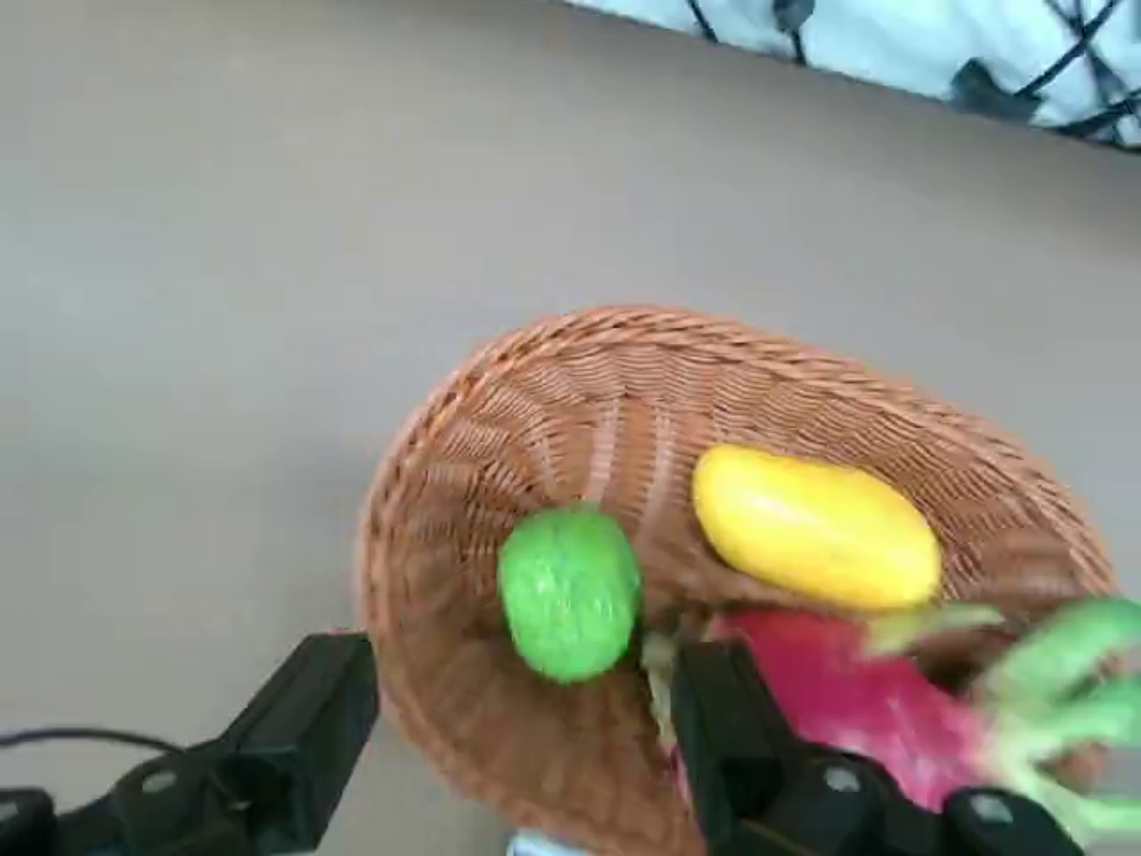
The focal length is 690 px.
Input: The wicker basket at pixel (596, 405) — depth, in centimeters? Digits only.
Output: 35.8
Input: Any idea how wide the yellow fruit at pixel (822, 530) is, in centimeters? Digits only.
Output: 6.1
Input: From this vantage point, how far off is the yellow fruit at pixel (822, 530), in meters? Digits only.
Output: 0.304
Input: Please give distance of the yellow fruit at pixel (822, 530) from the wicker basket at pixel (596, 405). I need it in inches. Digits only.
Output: 5.0
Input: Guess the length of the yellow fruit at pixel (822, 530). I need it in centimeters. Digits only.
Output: 11.0
